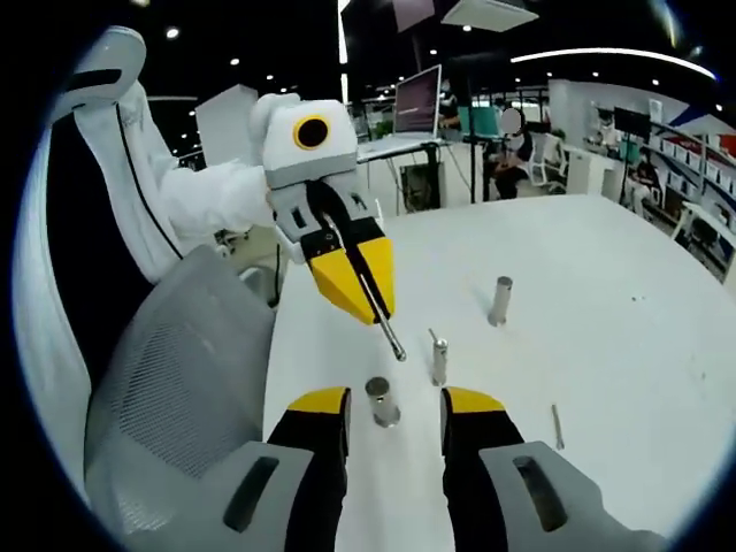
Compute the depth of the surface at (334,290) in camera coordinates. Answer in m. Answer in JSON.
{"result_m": 0.129}
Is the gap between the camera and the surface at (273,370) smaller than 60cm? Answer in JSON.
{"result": true}
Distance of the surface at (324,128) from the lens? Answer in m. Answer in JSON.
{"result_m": 0.143}
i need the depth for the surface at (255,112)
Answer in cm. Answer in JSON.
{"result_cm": 13.7}
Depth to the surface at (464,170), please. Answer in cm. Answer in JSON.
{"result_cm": 193.1}
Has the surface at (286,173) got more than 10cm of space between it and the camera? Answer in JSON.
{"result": true}
